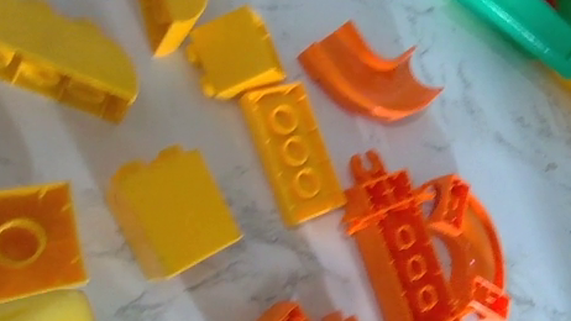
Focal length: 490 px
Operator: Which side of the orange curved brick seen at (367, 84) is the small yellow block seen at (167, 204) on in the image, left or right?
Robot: left
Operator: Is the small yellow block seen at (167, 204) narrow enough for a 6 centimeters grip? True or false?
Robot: true
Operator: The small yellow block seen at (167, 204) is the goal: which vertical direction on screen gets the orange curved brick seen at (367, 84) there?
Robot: down
